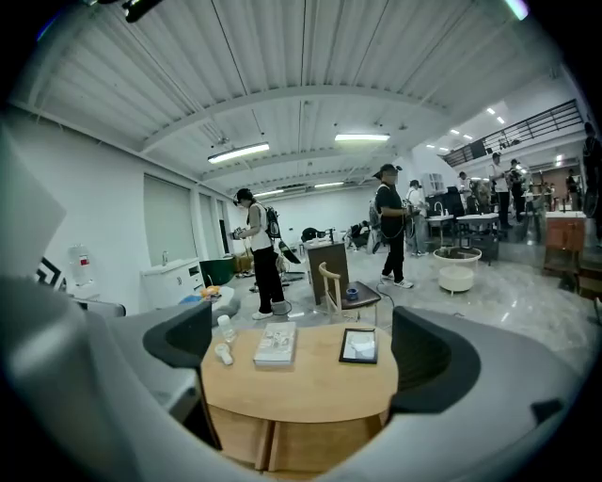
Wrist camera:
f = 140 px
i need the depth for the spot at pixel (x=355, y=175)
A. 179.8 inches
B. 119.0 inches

A. 179.8 inches

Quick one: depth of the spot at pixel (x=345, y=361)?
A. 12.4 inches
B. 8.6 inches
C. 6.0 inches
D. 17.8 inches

D. 17.8 inches

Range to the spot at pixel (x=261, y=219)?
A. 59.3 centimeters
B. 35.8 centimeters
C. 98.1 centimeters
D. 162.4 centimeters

D. 162.4 centimeters

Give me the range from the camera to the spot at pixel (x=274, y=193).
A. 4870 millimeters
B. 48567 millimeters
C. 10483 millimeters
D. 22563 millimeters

A. 4870 millimeters

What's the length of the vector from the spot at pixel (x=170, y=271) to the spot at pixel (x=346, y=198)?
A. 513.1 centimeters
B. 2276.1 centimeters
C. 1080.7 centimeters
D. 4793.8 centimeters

A. 513.1 centimeters

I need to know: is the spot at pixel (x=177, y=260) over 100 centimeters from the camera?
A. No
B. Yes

B. Yes

